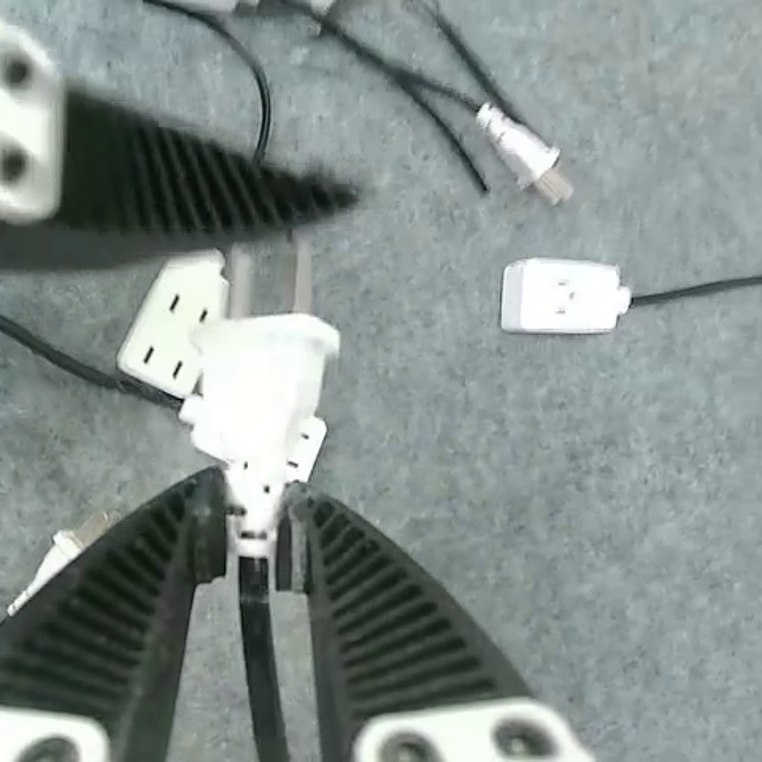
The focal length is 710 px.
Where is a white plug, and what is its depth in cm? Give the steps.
Position in the image: (548, 294)
Edges: (502, 296), (629, 296)
Size in the image = 629 - 502 = 127 px
Actual size ≈ 5.7 cm
Distance = focal length * actual size / size in the image = 710 * 5.7 / 127 = 31.9 cm
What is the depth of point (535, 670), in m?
0.340
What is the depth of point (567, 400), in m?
0.338
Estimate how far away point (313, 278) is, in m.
0.301
